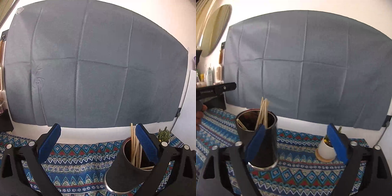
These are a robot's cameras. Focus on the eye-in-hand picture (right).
I need to know which of the round wooden coaster at (323, 159) and the spot at pixel (234, 101) is farther from the camera.
I'd go with the spot at pixel (234, 101).
Which sits in front relative to the camera, the spot at pixel (239, 99) or the spot at pixel (304, 81)?
The nearer one is the spot at pixel (304, 81).
please estimate depth for the spot at pixel (295, 79)
I need it in inches.
Close to 17.3 inches.
Distance of the spot at pixel (312, 55) relative to the round wooden coaster at (323, 159), in inches?
16.9 inches or so.
How far away from the viewer does the spot at pixel (293, 136) sit, in inches?
Estimated at 15.1 inches.
Tell me which of the spot at pixel (312, 55) and the spot at pixel (251, 169) is more distant from the lens.
The spot at pixel (312, 55) is farther.
What distance is there between the spot at pixel (304, 81) and the spot at pixel (234, 101), in inches?
Straight line: 20.3 inches.
